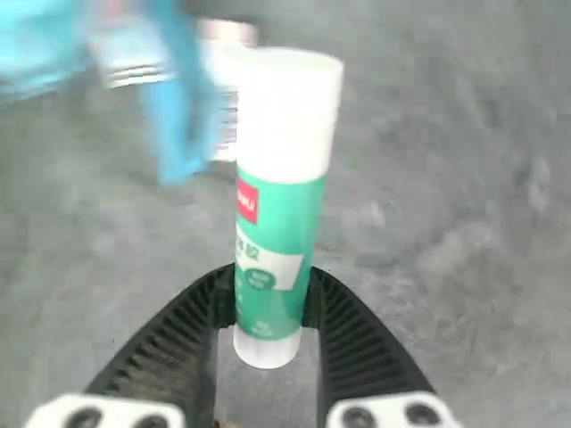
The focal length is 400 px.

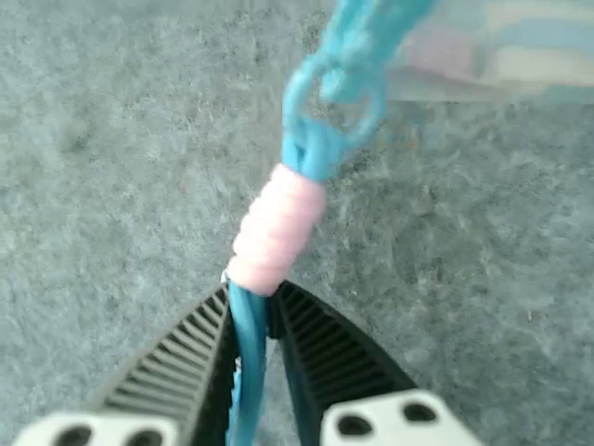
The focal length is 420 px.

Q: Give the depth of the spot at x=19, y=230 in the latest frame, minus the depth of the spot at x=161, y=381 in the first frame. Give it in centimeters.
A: 13.0 cm
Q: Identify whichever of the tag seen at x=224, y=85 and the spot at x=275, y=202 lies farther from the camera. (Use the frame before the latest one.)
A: The tag seen at x=224, y=85
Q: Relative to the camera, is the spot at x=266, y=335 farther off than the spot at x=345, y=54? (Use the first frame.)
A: No
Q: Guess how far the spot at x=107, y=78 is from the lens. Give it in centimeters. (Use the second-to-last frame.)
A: ~18.5 cm
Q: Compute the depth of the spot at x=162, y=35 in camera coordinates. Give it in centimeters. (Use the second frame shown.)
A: ~21.0 cm
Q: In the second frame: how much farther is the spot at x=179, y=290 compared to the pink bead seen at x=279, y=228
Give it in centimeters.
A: ~8.7 cm
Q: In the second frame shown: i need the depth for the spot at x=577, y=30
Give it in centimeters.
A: ~17.2 cm
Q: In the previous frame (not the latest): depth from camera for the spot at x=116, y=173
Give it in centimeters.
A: ~20.0 cm
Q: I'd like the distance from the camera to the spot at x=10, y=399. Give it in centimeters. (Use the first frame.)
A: ~24.1 cm
